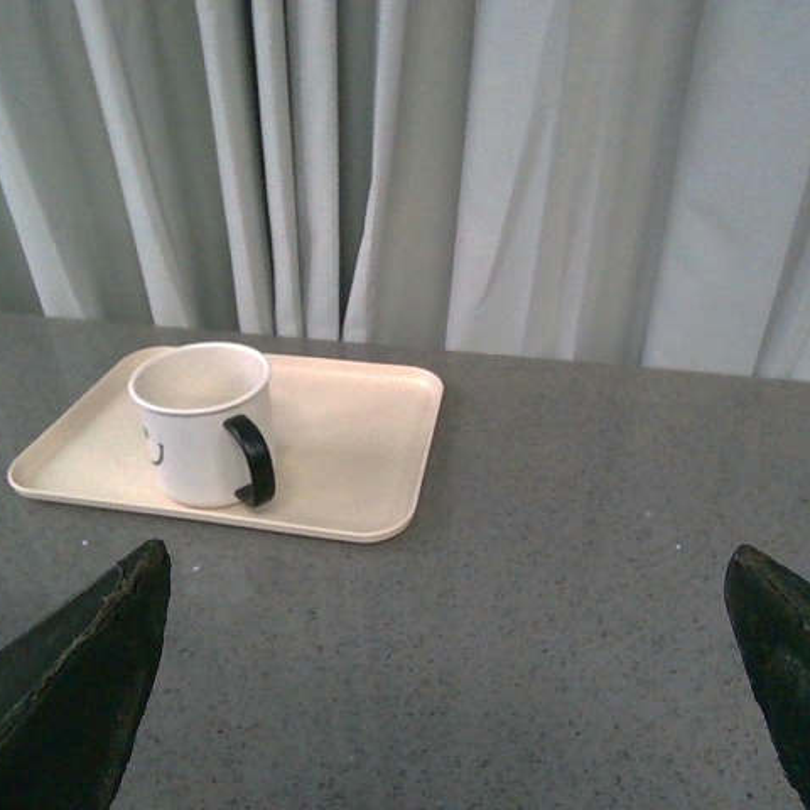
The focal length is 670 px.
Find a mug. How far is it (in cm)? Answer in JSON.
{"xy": [203, 442], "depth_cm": 43.8}
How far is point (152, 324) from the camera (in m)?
0.755
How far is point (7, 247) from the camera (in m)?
0.748
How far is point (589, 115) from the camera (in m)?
0.528
